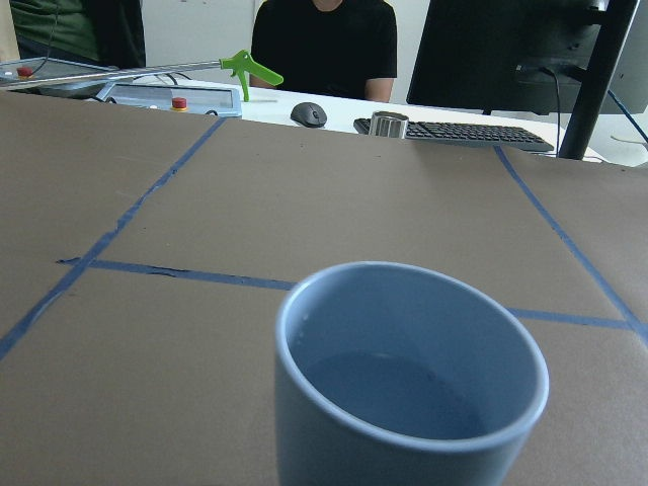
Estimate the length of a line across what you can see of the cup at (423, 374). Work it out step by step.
Real span ≈ 7.6 cm
Edges: (275, 374), (547, 374)
Span in pixels = 547 − 275 = 272 px
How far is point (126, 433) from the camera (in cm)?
21.8
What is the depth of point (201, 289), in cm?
32.2
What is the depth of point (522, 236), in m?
0.451
